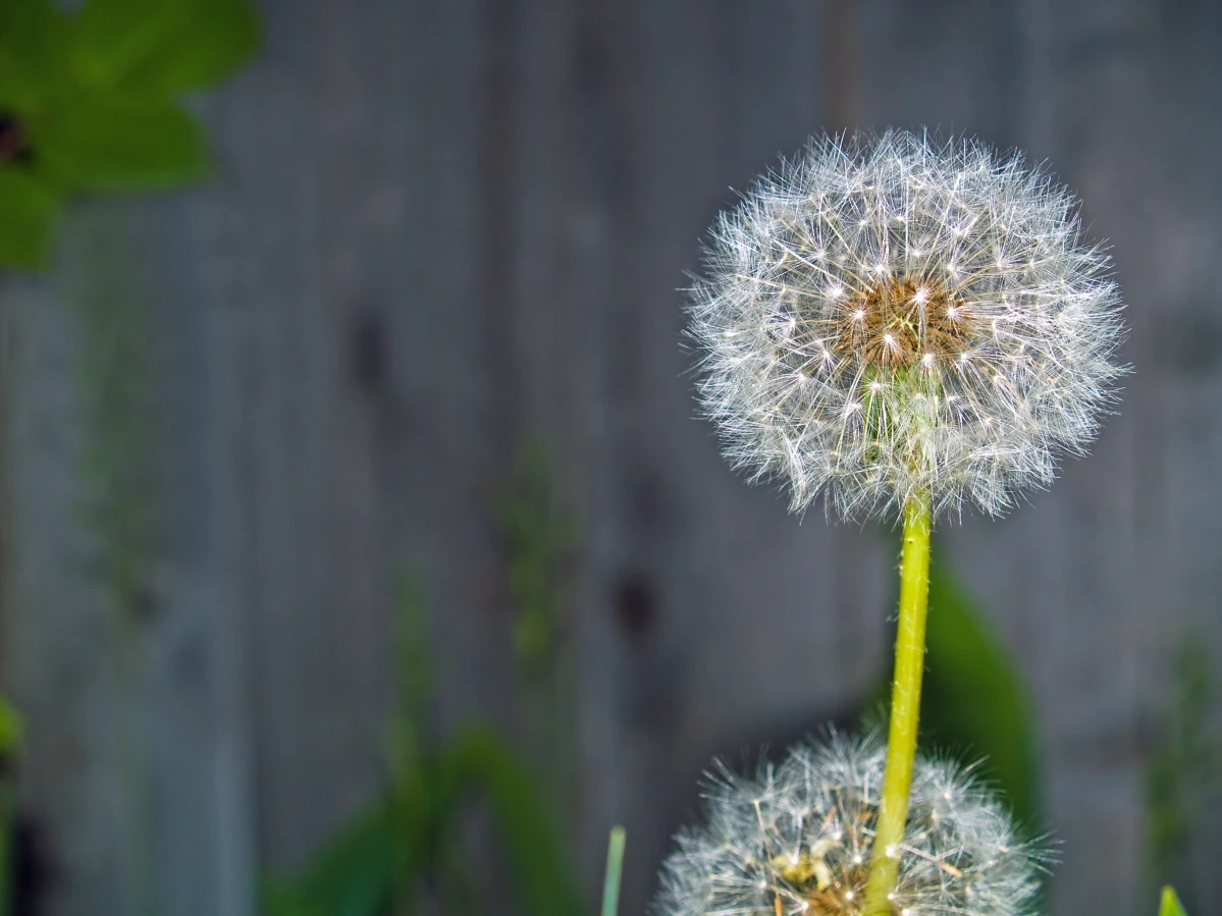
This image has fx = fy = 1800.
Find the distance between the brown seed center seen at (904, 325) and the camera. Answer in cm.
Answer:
about 17.6 cm
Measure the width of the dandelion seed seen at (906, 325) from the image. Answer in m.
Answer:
about 0.045 m
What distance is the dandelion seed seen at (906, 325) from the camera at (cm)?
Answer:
about 17.6 cm
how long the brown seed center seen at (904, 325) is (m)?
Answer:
about 0.014 m
